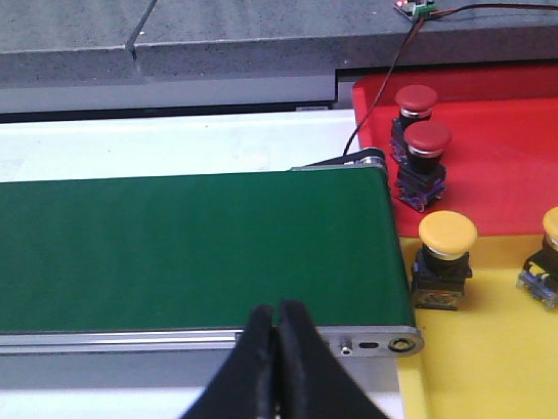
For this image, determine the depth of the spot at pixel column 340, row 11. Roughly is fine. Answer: ~56cm
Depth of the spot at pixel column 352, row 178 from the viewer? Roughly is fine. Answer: ~40cm
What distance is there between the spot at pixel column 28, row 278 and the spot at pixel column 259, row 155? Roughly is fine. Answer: ~27cm
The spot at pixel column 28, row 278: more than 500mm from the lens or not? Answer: no
